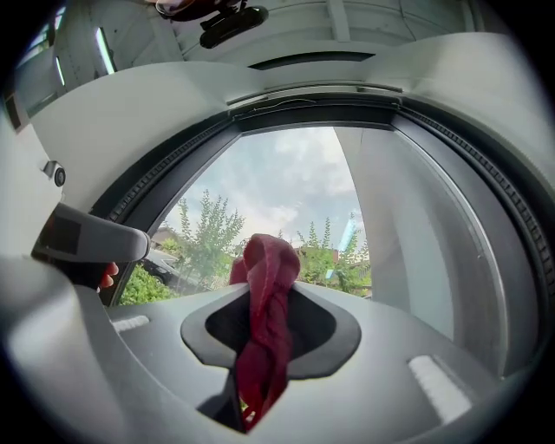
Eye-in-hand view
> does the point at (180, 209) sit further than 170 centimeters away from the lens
yes
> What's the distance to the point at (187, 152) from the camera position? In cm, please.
About 30.1 centimeters from the camera.
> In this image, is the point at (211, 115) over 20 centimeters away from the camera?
yes
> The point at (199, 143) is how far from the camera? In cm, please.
Approximately 33.5 centimeters.
